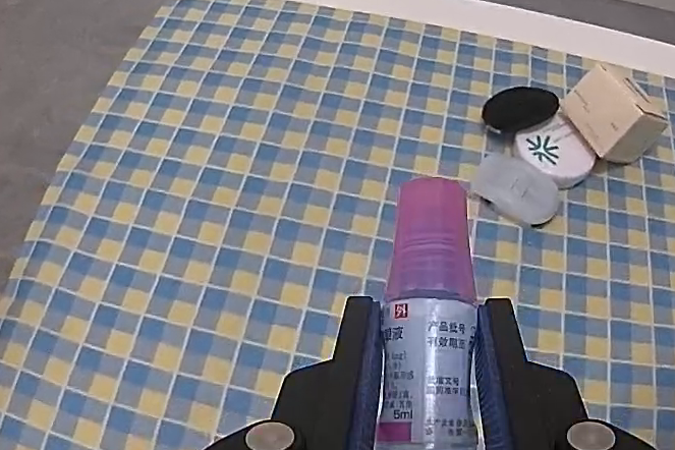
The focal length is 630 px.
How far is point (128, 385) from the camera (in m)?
0.291
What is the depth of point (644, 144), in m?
0.416
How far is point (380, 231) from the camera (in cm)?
37.3
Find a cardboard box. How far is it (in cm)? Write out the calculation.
Location: (620, 123)
Edge pixels: (587, 142), (640, 88)
Size in the image = √((640 − 587)² + (142 − 88)²) = 76 px
Real size ≈ 5.0 cm
Distance from the camera = focal length × real size ÷ size in the image = 630 × 5.0 ÷ 76 = 41.4 cm
